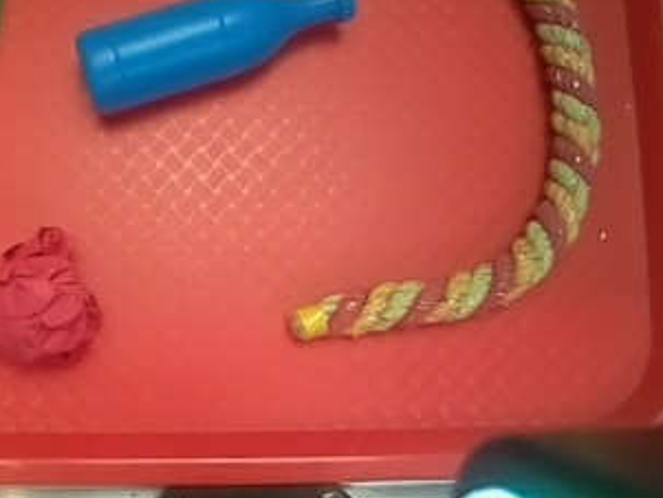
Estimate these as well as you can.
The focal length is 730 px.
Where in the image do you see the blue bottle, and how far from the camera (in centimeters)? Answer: (199,45), 26.6 cm
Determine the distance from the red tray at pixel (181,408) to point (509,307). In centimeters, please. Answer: 13.7
